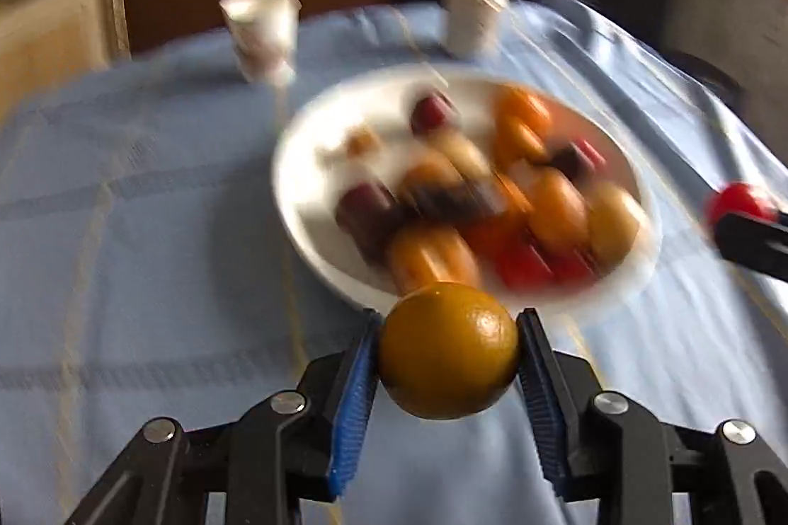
Question: Next: the white bowl at (x=310, y=180) or the orange fruit at (x=447, y=343), which is closer to the camera? Answer in a sentence.
Answer: The orange fruit is the nearer one.

Question: The orange fruit at (x=447, y=343): how wide? Tell me briefly.
Answer: About 1.4 in across.

Question: How much distance separates the camera from the tomato at (x=750, y=199)? Tell me briefly.
Answer: 5.4 in.

